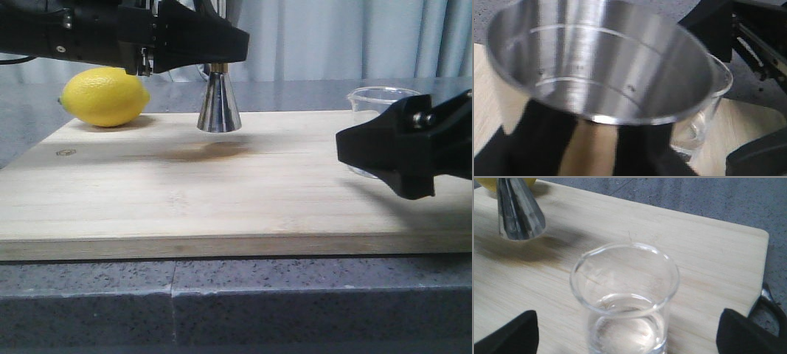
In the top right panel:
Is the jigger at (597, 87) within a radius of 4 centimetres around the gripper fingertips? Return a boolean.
True
